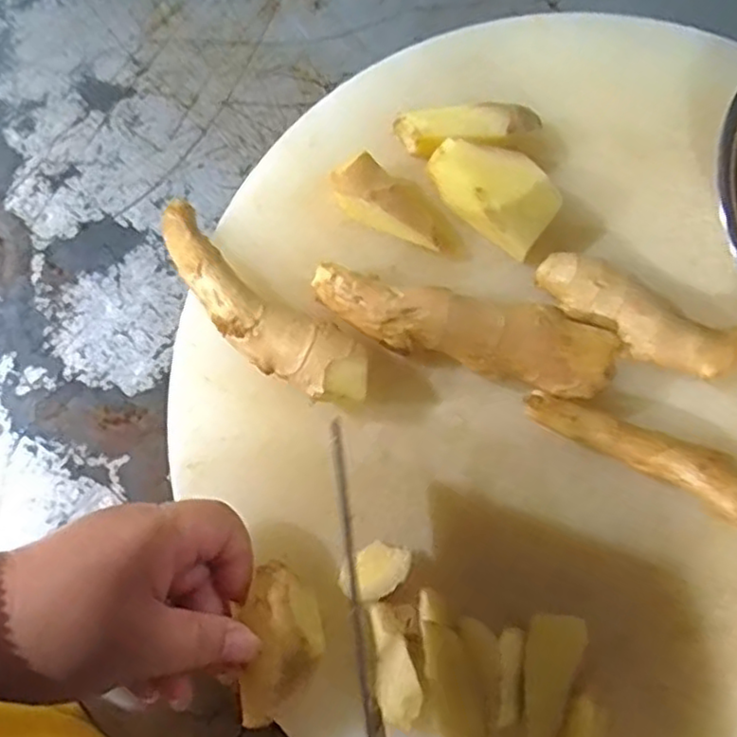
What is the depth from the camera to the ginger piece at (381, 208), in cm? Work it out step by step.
Edges: (332, 172), (442, 246)
Real size across the view: about 6.5 cm
Size in the image = sqrt((442 - 332)^2 + (246 - 172)^2) = 133 px
Focal length: about 670 px
Distance = focal length * real size / size in the image = 670 * 6.5 / 133 = 32.7 cm
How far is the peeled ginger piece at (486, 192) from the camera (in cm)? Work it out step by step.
Edges: (437, 148), (546, 227)
Real size across the view: about 6.6 cm
Size in the image = sqrt((546 - 437)^2 + (227 - 148)^2) = 135 px
Distance = focal length * real size / size in the image = 670 * 6.6 / 135 = 32.8 cm
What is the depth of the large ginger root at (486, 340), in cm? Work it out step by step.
Edges: (311, 283), (613, 367)
Real size across the view: about 14.8 cm
Size in the image = sqrt((613 - 311)^2 + (367 - 283)^2) = 313 px
Distance = focal length * real size / size in the image = 670 * 14.8 / 313 = 31.7 cm
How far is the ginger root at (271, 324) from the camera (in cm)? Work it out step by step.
Edges: (161, 233), (364, 399)
Real size across the view: about 12.3 cm
Size in the image = sqrt((364 - 161)^2 + (399 - 233)^2) = 262 px
Distance = focal length * real size / size in the image = 670 * 12.3 / 262 = 31.5 cm
